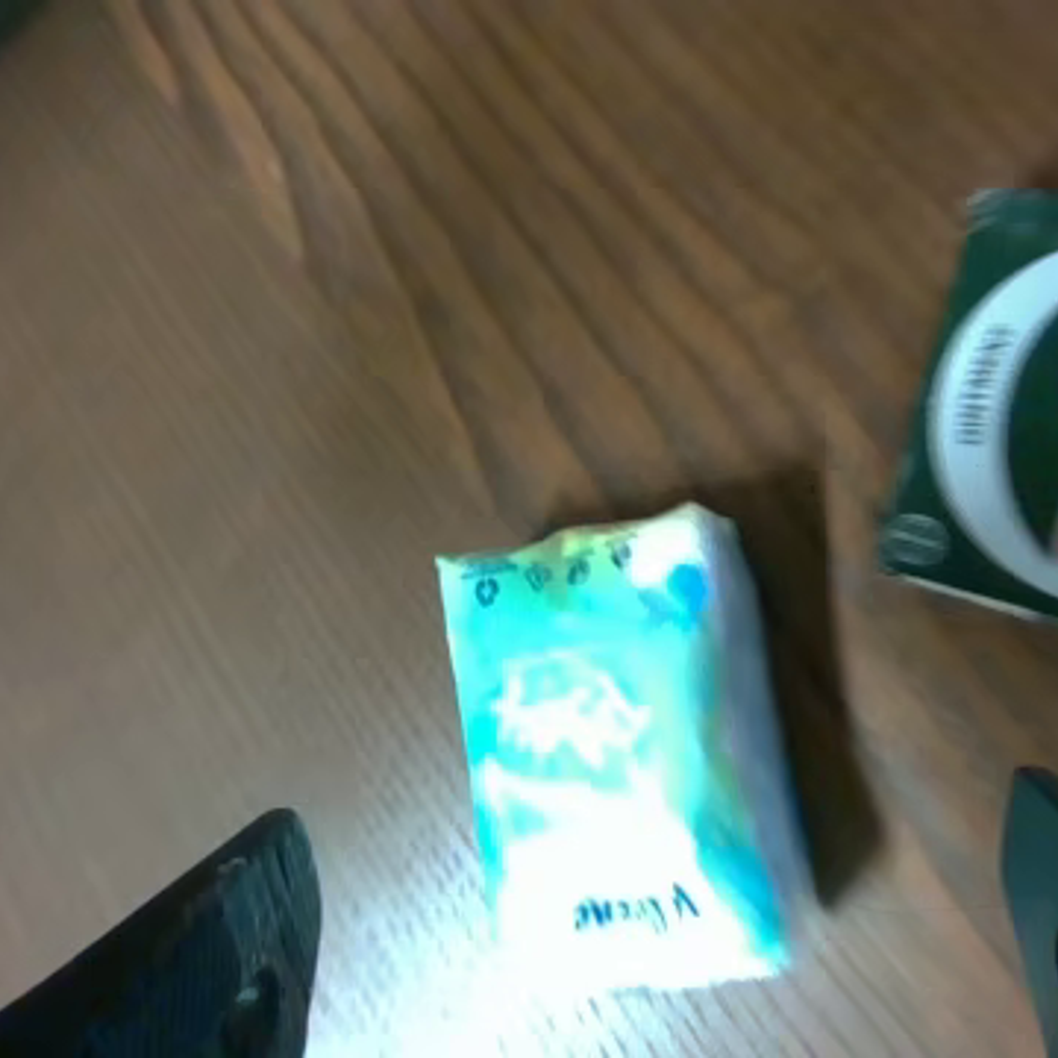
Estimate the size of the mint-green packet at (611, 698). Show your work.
True span ≈ 7.4 cm
Opposite edges: (580, 529), (666, 985)
Span in the image = √((666 - 580)² + (985 - 529)²) = 464 px
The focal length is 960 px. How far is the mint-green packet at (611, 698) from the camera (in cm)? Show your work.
Depth = focal length · true span / span in the image = 960 · 7.4 / 464 = 15.3 cm
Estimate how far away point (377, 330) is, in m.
0.213
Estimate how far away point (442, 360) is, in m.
0.207
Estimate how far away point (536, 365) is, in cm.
20.0
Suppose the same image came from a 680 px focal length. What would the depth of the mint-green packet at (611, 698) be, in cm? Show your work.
Depth = focal length · true span / span in the image = 680 · 7.4 / 464 = 10.8 cm
